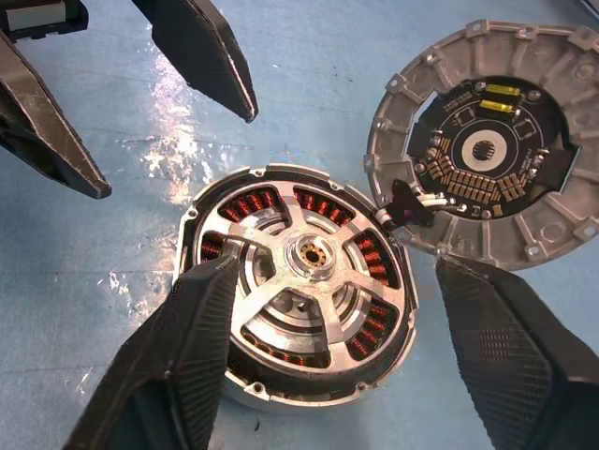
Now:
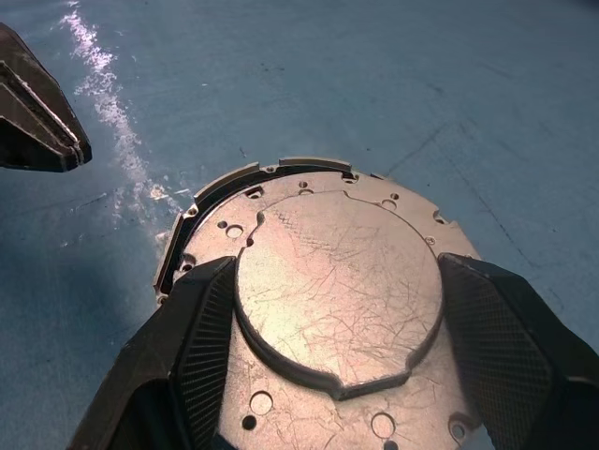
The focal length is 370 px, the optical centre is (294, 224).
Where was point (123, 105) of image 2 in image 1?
hidden
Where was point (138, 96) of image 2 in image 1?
hidden
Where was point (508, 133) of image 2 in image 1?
hidden
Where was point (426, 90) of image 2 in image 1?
hidden
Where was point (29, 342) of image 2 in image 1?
[47, 249]
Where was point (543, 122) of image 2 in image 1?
hidden
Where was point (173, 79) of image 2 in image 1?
[249, 48]
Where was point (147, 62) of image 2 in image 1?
[231, 20]
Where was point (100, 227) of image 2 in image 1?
[138, 168]
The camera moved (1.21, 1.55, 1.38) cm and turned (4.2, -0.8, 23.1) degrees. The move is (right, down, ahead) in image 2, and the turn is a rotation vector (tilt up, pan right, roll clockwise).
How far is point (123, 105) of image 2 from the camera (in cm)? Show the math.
Same point in image 1: hidden, so can't triangulate
Depth by eye ≈ 21.9 cm
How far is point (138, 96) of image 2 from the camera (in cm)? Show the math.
Same point in image 1: hidden, so can't triangulate
Depth by eye ≈ 22.6 cm
